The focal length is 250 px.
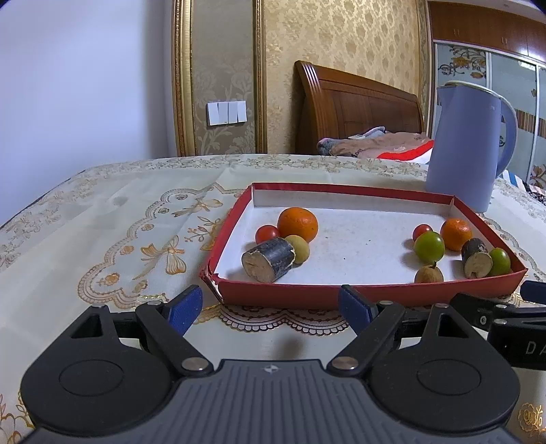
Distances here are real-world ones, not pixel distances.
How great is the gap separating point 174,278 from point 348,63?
1.68m

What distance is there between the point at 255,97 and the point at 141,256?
936 mm

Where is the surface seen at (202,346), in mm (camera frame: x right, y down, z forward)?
(-48, 85, 165)

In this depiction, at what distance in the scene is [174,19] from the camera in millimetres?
621

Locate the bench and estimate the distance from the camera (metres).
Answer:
(102, 239), 0.285 metres

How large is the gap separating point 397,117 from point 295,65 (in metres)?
1.12

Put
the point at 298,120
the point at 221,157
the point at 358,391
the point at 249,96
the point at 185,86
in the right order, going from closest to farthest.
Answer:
1. the point at 358,391
2. the point at 221,157
3. the point at 185,86
4. the point at 249,96
5. the point at 298,120

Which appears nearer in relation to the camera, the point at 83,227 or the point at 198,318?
the point at 198,318

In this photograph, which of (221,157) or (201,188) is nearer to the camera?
(201,188)

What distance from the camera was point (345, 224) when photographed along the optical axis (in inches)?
12.33

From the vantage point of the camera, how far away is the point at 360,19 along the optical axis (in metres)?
1.26

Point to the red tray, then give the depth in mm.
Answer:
(280, 295), 182 mm

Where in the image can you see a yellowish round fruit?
[299, 248]

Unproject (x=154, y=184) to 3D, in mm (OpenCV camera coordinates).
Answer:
(-227, -83, 460)

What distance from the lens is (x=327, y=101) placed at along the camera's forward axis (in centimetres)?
118.9

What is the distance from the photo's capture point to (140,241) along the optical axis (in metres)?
0.28

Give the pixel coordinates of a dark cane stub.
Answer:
(268, 260)

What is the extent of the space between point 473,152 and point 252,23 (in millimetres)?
973

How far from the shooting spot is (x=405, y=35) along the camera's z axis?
1704 mm

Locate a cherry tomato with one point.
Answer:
[267, 234]

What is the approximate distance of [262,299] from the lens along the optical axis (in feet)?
0.61

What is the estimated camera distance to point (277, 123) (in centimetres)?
115.7
